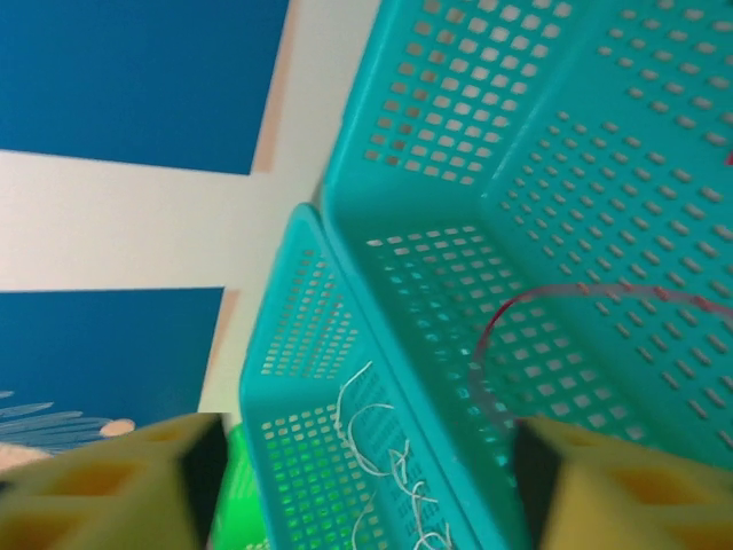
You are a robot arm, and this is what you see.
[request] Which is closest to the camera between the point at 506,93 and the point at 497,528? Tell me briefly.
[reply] Closer: the point at 497,528
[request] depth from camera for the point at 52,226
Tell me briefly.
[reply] Maybe 32.3 centimeters.
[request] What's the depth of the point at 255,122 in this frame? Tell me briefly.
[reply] 32.8 centimeters, roughly.
